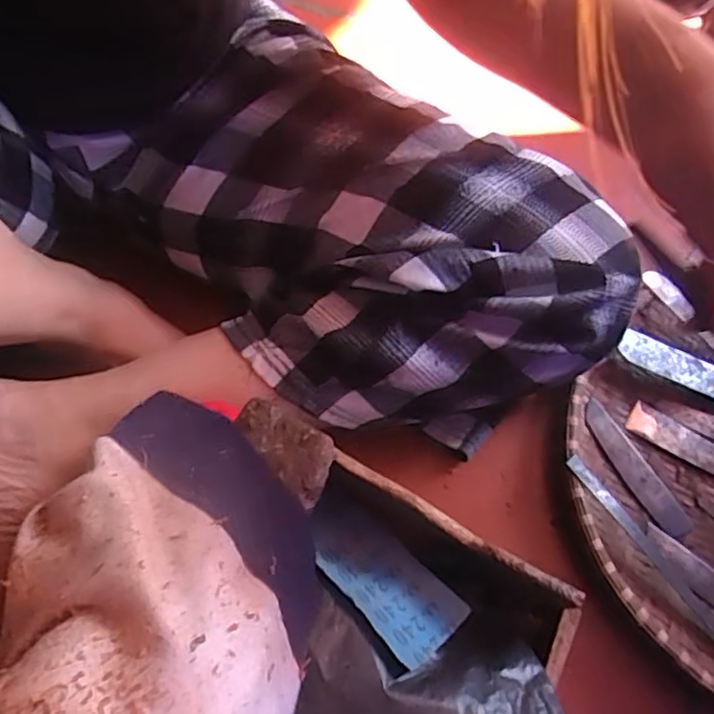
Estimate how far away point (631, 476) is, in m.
0.473
